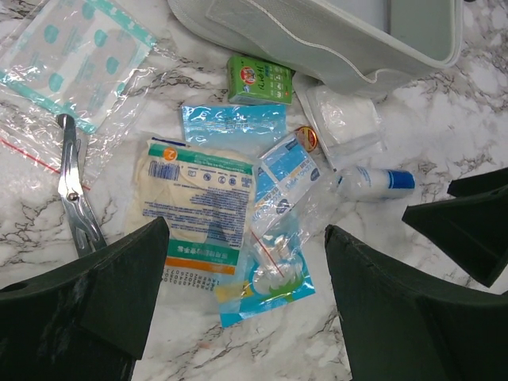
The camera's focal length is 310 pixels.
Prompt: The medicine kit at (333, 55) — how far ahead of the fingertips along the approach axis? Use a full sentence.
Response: The approach depth from the fingertips to the medicine kit at (333, 55) is about 15.0 cm.

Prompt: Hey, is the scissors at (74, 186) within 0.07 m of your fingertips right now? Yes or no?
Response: No

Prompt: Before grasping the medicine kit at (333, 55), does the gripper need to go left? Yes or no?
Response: No

